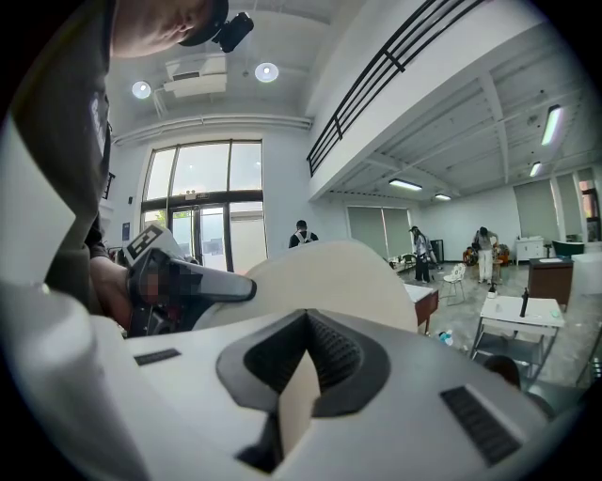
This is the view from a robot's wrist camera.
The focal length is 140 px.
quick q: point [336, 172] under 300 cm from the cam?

Yes.

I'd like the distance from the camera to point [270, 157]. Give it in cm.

About 350.9 cm.

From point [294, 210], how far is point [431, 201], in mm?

Approximately 5682 mm.

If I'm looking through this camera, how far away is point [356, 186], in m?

It's about 3.678 m away.

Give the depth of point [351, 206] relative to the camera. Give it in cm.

It's about 432.3 cm away.

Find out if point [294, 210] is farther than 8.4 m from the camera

No.

